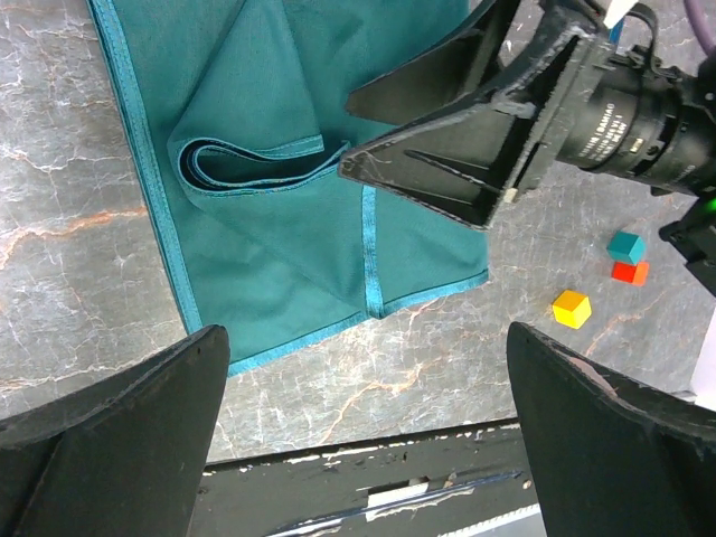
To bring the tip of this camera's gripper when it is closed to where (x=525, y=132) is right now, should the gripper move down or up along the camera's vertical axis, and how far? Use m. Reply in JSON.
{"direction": "up", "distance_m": 0.079}

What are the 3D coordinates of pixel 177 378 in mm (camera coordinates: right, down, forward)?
(-40, 25, 109)

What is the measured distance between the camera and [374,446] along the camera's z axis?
15.92 inches

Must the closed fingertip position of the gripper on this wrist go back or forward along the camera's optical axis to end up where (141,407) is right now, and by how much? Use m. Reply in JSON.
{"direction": "back", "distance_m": 0.057}

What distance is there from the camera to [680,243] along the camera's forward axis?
9.92 inches

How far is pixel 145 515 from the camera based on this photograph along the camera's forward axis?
9.4cm

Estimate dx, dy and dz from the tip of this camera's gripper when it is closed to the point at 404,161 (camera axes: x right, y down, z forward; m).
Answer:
(0.020, -0.071, 0.083)

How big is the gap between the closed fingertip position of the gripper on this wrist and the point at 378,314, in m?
0.219

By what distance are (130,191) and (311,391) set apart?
184mm

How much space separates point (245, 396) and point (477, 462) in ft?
0.919

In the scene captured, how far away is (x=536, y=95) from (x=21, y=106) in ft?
0.755

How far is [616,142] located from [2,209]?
29.7 centimetres

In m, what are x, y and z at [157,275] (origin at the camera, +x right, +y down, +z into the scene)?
(-0.114, 0.004, 0.276)

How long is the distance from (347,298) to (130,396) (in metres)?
0.261

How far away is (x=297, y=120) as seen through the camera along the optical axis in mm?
296

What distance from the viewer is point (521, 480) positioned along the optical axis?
0.538m

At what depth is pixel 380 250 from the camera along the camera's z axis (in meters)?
0.354

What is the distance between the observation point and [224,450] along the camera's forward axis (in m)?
0.328

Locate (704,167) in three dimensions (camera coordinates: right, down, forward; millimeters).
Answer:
(178, -52, 241)

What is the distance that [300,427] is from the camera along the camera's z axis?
14.09 inches

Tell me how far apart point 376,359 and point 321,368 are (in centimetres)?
4.9

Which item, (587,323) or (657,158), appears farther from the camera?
(587,323)

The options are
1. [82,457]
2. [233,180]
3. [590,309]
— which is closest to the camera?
[82,457]

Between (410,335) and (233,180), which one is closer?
(233,180)

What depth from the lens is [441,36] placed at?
333 mm

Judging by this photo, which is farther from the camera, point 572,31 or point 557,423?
point 572,31

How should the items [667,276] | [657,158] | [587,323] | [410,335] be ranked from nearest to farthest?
[657,158], [410,335], [587,323], [667,276]
